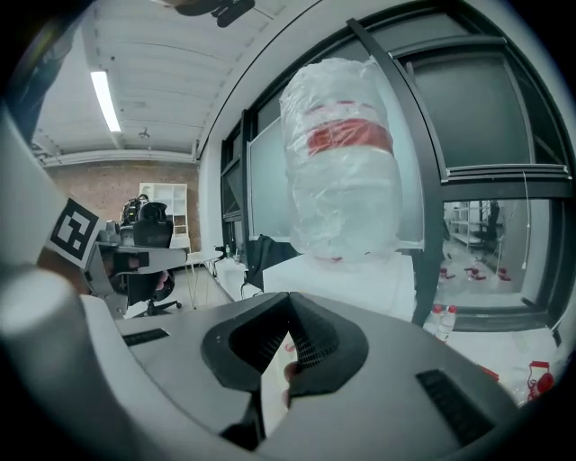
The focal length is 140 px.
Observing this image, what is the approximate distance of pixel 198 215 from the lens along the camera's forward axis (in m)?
2.76

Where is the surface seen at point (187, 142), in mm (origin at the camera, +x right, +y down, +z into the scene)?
(-2247, -1870, 2303)

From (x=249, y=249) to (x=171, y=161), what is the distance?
2875 mm

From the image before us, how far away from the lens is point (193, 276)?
2178 millimetres

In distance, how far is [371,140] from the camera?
18.5 centimetres

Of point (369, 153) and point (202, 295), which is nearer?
point (369, 153)

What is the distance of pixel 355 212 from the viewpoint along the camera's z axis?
0.19 m

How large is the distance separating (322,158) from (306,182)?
0.05 meters

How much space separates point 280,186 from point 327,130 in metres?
1.04

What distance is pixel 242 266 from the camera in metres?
1.73

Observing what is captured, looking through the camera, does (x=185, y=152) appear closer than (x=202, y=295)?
No

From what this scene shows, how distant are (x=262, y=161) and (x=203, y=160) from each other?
1.79m

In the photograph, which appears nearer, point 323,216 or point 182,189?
point 323,216

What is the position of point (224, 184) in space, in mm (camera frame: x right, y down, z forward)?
(-1122, -748, 2171)

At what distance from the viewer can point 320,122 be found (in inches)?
8.15

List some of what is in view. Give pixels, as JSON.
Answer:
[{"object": "ceiling strip light", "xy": [105, 99]}]

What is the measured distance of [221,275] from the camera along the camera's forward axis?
162.1cm

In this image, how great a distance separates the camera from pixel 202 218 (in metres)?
2.44
